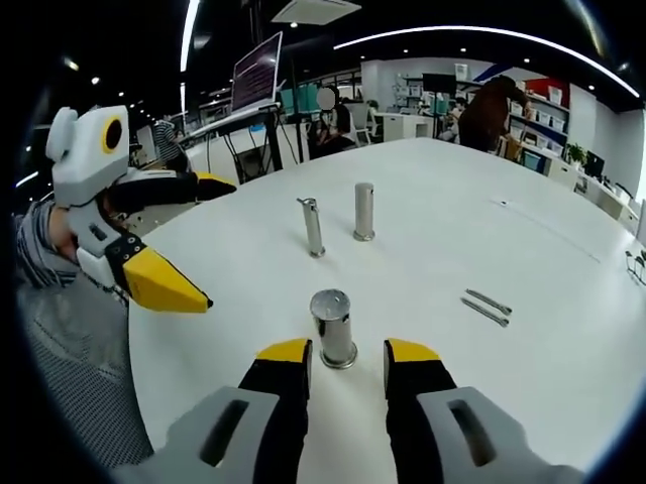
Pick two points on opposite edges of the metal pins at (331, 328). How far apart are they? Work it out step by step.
True size: about 1.7 cm
Edges: (318, 331), (350, 326)
Size in pixels = sqrt((350 - 318)^2 + (331 - 326)^2) = 32 px
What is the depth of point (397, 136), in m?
2.931
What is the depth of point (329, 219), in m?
0.292
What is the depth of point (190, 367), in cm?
12.5
